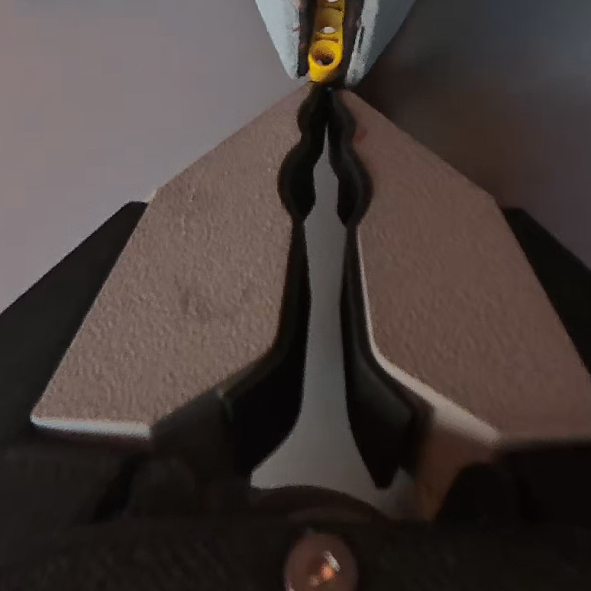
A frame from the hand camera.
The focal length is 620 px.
Point <214, 158> appears at a camera distance of 4.1 inches.
The camera sees point <563, 547> at a depth of 2.3 inches.
The actual distance between point <314, 66> and point <302, 125> is close to 0.9 inches.
The distance from the camera to point <163, 153> exceeds that to point <302, 125> by 1.8 inches.
From the viewpoint of this photo, point <521, 43> is 6.0 inches away.
